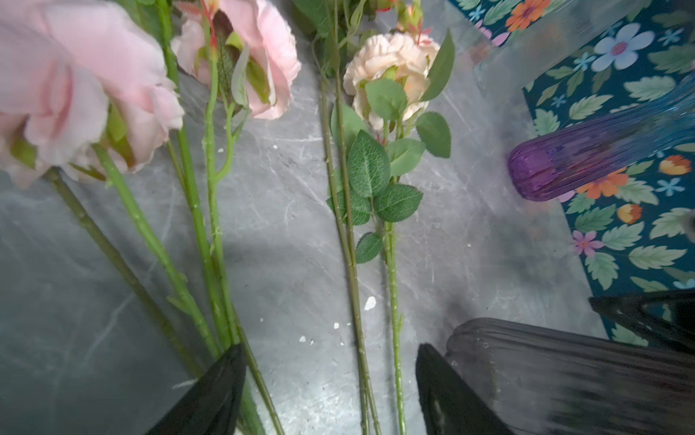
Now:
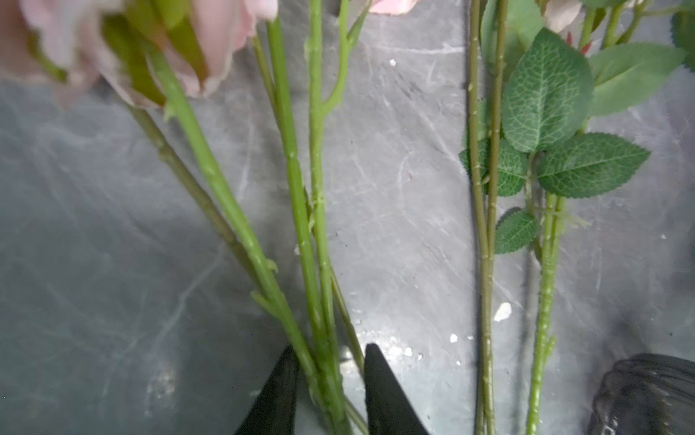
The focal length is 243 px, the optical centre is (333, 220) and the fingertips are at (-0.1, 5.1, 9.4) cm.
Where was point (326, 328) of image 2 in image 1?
[226, 317]
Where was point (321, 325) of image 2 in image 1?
[221, 315]
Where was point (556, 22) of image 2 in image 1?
[375, 124]
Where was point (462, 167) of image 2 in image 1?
[329, 208]
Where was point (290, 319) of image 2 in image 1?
[198, 315]
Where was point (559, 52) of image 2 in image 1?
[370, 142]
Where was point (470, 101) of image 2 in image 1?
[329, 168]
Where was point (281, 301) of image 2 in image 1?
[190, 301]
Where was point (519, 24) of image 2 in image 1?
[352, 126]
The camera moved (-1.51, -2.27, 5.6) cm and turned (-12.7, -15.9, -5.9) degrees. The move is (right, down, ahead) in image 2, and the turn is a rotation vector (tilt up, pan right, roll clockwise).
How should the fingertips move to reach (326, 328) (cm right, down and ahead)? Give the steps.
Same point in image 1: (226, 317)
Lens distortion: small
With the camera's turn undone = (226, 317) rotated by (12.7, 15.9, 5.9) degrees = (298, 247)
Parallax in y = 247 - 328 = -81 px
Pixels from centre = 247 - 220 = 27 px
Depth = (focal length * move down - pixels from centre * move ahead) / parallax = (243 * (-2.27) - 27 * 5.6) / (-81) = (-551.61 - 151.2) / (-81) = -702.81 / (-81) = 8.7 cm
Right of the camera: about -0.3 cm
Down from the camera: about 3.6 cm
Offset = (right, down, depth) - fingertips = (-0.3, 3.6, 8.7) - (-0.1, 5.1, 9.4) = (-0.2, -1.5, -0.7) cm
Is that point where the fingertips would close? maybe
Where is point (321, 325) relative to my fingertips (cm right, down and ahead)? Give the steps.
Same point in image 1: (221, 315)
Lens distortion: small
With the camera's turn undone = (221, 315) rotated by (12.7, 15.9, 5.9) degrees = (294, 245)
Parallax in y = 245 - 325 = -80 px
Pixels from centre = 245 - 220 = 25 px
Depth = (focal length * move down - pixels from centre * move ahead) / parallax = (243 * (-2.27) - 25 * 5.6) / (-80) = (-551.61 - 140) / (-80) = -691.61 / (-80) = 8.6 cm
Right of the camera: about -0.4 cm
Down from the camera: about 3.5 cm
Offset = (right, down, depth) - fingertips = (-0.4, 3.5, 8.6) - (-0.1, 5.1, 9.4) = (-0.3, -1.6, -0.8) cm
Is that point where the fingertips would close? maybe
